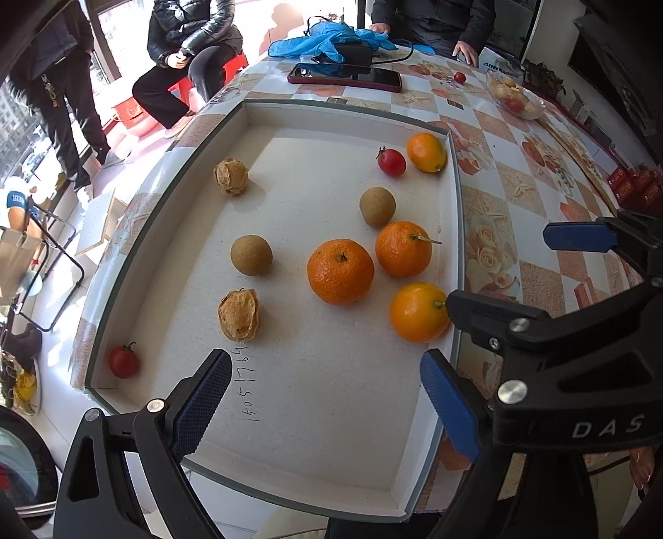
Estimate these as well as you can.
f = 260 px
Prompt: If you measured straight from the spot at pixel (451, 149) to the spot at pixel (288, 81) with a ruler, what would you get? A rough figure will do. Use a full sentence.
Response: Measured point to point, the spot at pixel (451, 149) and the spot at pixel (288, 81) are 255 millimetres apart.

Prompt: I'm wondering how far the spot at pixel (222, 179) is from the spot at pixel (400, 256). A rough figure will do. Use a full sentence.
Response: From the spot at pixel (400, 256) to the spot at pixel (222, 179) it is 140 millimetres.

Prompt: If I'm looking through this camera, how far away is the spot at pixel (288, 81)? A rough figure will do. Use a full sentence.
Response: The camera depth at the spot at pixel (288, 81) is 275 millimetres.

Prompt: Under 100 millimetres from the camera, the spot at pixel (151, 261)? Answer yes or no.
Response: no

